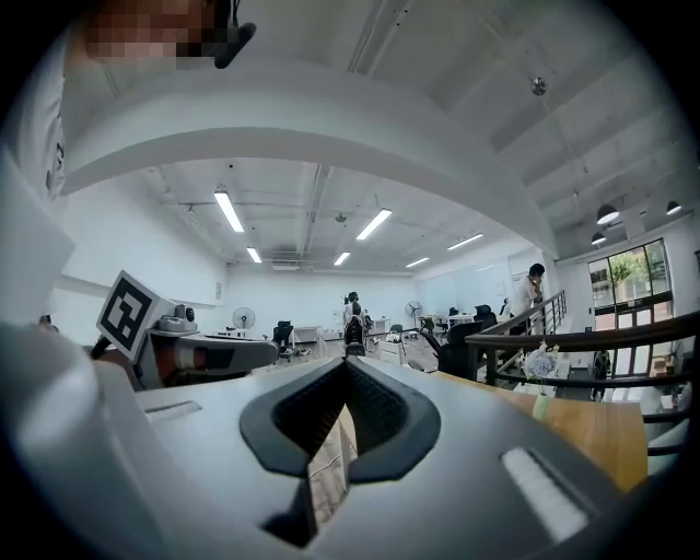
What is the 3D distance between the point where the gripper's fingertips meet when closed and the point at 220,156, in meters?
1.25

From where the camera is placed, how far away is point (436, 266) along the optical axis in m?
6.20

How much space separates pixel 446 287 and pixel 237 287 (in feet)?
25.37

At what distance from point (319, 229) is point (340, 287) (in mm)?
2474

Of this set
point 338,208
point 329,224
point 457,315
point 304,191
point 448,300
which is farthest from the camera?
point 448,300

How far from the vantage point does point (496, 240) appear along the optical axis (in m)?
4.23

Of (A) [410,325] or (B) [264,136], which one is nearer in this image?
(B) [264,136]

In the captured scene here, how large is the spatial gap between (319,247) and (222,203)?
386.3 cm

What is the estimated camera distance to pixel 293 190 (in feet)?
9.18

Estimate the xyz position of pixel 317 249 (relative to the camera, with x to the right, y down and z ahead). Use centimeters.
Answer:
(-116.6, -101.1, 595.0)

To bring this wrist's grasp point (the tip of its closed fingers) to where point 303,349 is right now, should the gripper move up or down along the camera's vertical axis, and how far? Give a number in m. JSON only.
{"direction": "down", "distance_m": 2.286}

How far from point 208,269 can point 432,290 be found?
786.6 cm

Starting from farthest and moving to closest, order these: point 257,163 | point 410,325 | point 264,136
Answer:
1. point 410,325
2. point 257,163
3. point 264,136

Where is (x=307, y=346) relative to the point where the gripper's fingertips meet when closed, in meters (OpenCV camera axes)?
(-1.428, 2.323, 5.259)

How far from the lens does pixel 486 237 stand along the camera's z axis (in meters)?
4.46

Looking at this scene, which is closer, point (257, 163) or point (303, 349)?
point (257, 163)

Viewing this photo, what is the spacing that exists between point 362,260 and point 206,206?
522.3 cm

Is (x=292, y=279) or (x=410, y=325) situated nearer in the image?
(x=292, y=279)

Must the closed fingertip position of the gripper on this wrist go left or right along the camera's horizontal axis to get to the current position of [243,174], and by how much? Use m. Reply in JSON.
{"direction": "left", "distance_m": 1.745}

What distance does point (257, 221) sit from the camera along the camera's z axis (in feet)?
11.81

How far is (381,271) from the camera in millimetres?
6700

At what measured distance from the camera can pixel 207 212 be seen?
110.06 inches

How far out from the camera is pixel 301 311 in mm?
5747

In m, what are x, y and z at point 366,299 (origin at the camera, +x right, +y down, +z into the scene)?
(0.682, 0.851, 6.388)

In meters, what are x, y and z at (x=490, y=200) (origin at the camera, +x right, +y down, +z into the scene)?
(1.435, -0.782, 1.287)

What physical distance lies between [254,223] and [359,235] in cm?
261.2

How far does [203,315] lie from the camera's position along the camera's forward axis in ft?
12.24
